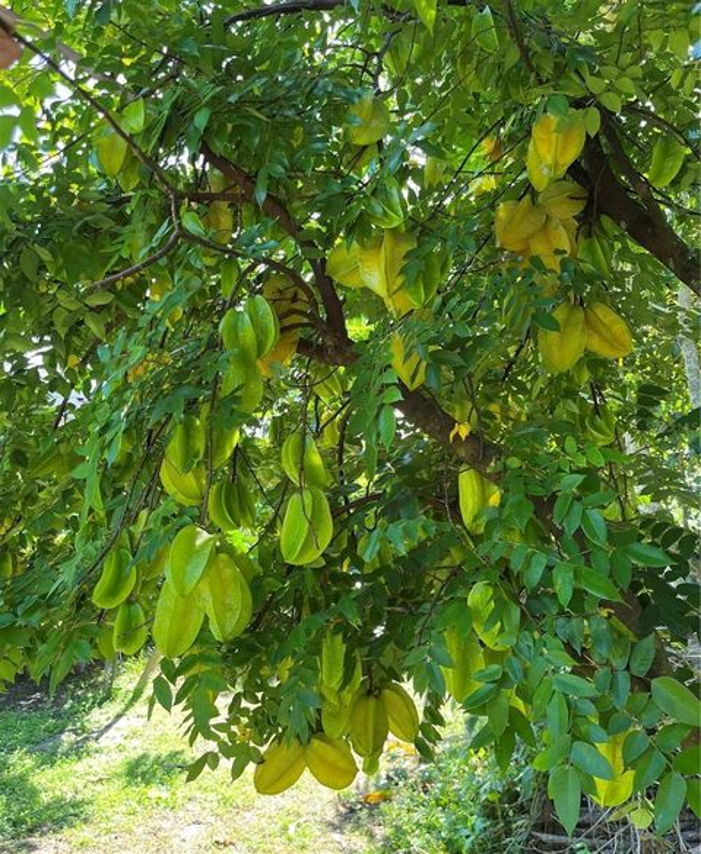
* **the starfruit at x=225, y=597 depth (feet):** 5
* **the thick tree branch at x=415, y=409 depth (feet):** 6
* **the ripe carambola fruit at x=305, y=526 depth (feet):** 5
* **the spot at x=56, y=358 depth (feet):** 7
